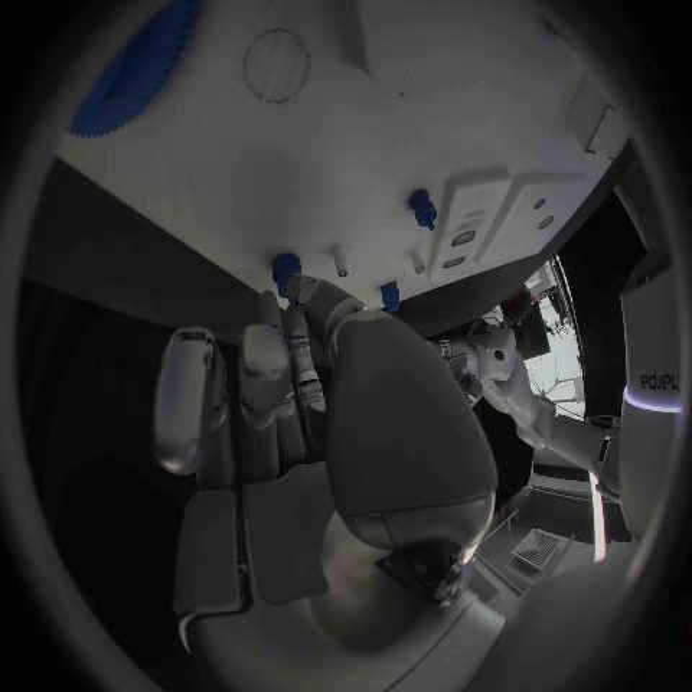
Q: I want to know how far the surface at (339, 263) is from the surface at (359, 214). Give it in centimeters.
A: 3.2
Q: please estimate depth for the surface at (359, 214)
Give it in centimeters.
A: 11.4
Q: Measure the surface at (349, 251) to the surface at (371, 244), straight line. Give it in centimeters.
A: 1.8
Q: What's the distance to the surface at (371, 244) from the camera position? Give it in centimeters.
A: 14.4
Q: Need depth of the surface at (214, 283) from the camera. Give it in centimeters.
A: 12.9
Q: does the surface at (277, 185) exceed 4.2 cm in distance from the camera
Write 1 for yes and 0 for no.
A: 1
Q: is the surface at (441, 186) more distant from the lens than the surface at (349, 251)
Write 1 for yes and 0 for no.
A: 0
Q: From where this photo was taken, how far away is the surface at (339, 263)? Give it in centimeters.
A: 13.5
